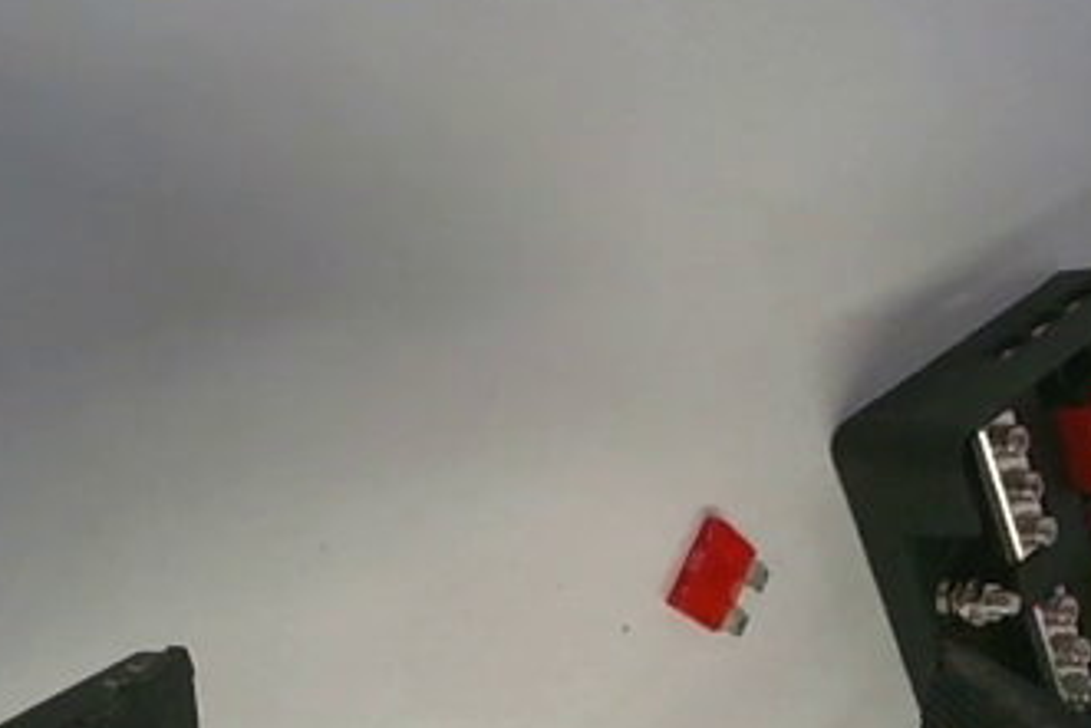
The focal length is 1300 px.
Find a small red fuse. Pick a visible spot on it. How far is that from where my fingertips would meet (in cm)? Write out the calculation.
Where the fingertips would meet: pixel (503, 664), depth ~ 15.0 cm
Small red fuse: pixel (723, 568), depth ~ 24.6 cm
Forward = object depth - fingertip depth = 24.6 - 15.0 = 9.6 cm
Right of the fingertips ~ 3.8 cm
Down from the fingertips ~ -0.7 cm
Total distance = sqrt(forward**2 + right**2 + down**2) = sqrt(9.6**2 + 3.8**2 + (-0.7)**2) = 10.3 cm
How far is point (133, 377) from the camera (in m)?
0.19
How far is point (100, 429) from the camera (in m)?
0.19
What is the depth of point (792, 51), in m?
0.25
